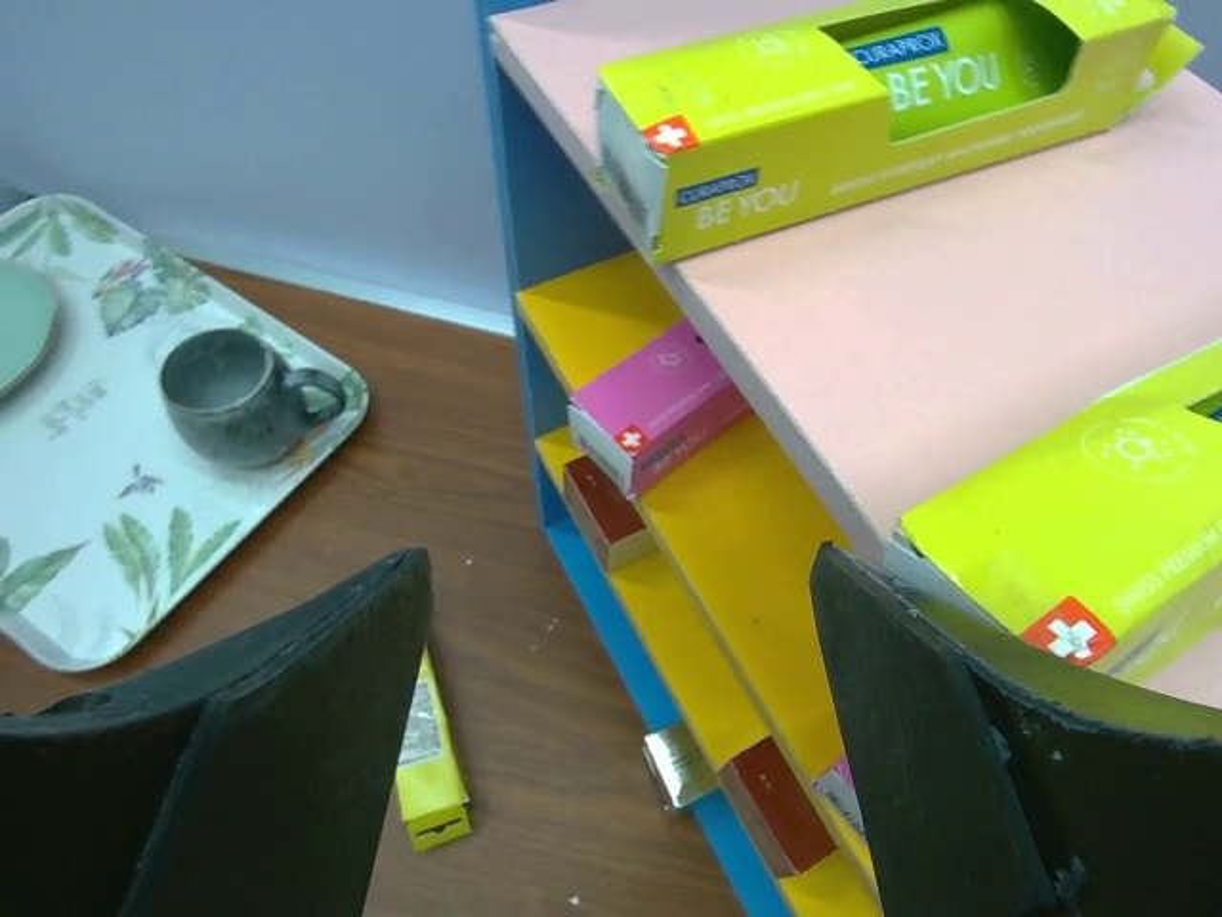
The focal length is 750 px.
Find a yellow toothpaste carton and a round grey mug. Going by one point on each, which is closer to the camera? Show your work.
Yellow toothpaste carton: at (1083, 543), depth ≈ 11.4 cm
Round grey mug: at (231, 392), depth ≈ 57.8 cm
Comparison: 11.4 < 57.8
Answer: yellow toothpaste carton
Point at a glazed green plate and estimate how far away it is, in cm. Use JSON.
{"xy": [27, 295], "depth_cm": 66.3}
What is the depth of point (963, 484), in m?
0.12
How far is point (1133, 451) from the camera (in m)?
0.12
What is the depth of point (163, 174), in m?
0.69
